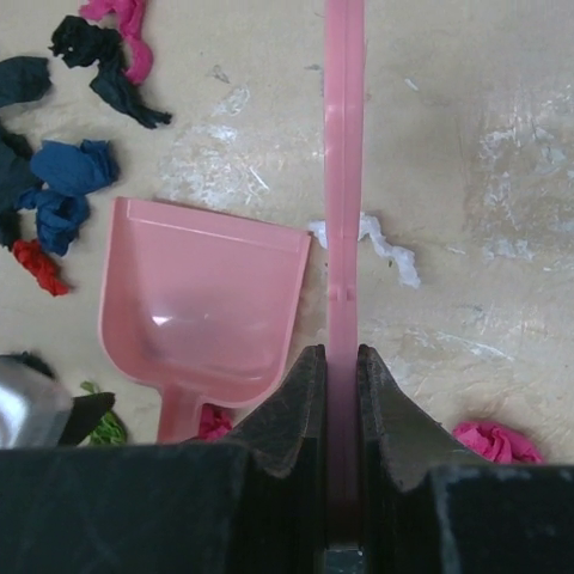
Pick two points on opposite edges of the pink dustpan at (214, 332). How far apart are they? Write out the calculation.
Physical size ≈ 13.7 cm
Edges: (100, 311), (289, 346)
Size in the image = √((289 - 100)² + (346 - 311)²) = 192 px
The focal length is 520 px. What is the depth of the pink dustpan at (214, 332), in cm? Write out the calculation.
Depth = focal length · physical size / size in the image = 520 · 13.7 / 192 = 37.1 cm
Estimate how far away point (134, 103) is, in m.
0.343
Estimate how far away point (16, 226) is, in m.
0.417
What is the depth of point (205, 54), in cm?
33.2
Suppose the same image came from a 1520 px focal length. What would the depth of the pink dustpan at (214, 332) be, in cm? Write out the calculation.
Depth = focal length · physical size / size in the image = 1520 · 13.7 / 192 = 108.5 cm
